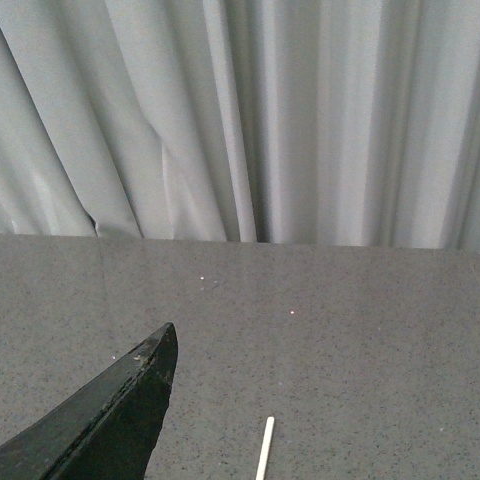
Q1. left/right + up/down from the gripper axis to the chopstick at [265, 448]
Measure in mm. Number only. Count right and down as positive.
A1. -41, 279

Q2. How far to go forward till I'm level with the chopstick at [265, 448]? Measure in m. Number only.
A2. 0.148

